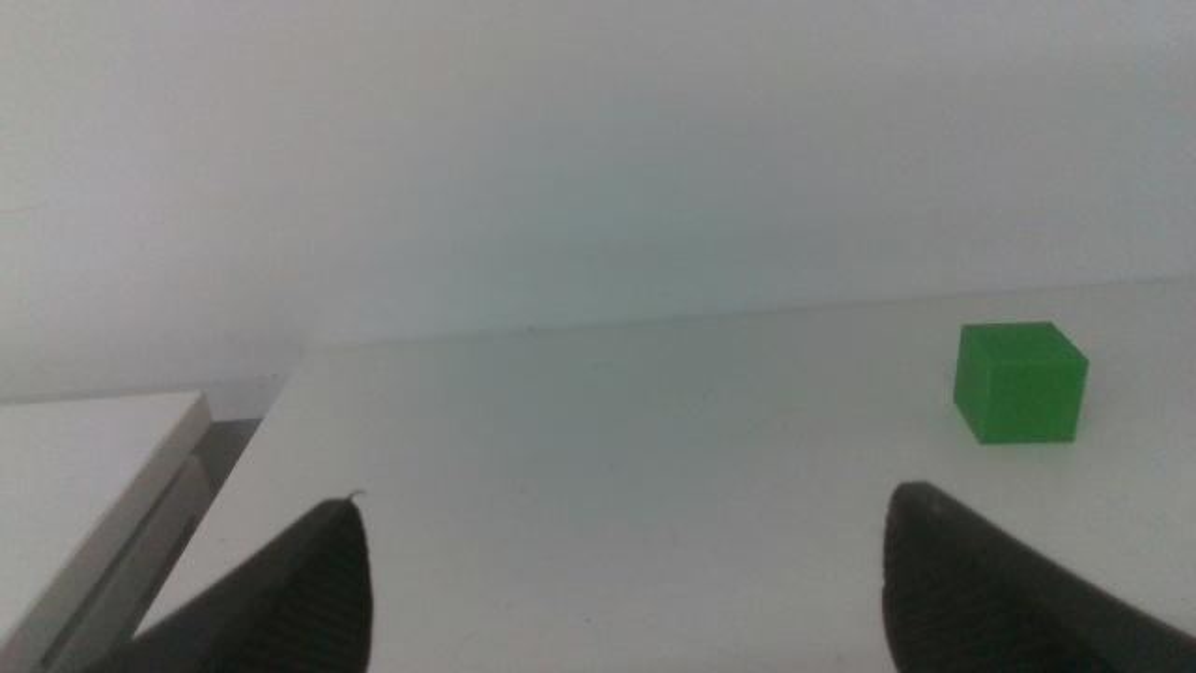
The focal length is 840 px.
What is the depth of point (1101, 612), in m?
0.08
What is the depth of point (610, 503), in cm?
44.5
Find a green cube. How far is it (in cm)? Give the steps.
Position in the image: (1023, 367)
Opposite edges: (1021, 324), (1021, 442)
Size in pixels = 442 − 324 = 118 px
Real size ≈ 6.8 cm
Distance from the camera = focal length × real size / size in pixels = 840 × 6.8 / 118 = 48.4 cm
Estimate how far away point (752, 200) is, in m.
0.62
